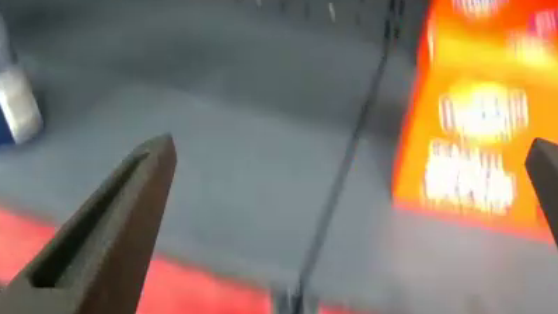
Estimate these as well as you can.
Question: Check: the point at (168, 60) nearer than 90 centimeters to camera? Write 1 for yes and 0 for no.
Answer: 1

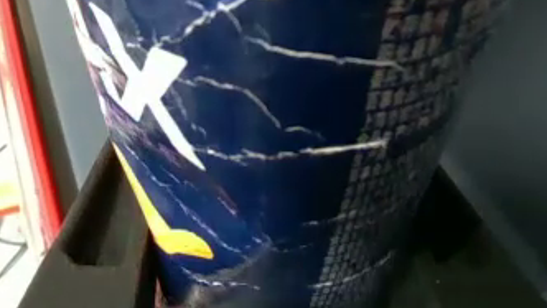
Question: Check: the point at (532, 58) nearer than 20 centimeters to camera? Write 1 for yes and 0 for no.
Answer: 0

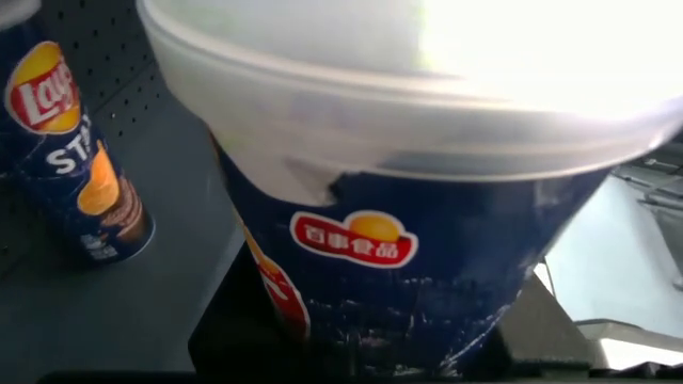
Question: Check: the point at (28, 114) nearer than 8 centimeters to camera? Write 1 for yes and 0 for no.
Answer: 0

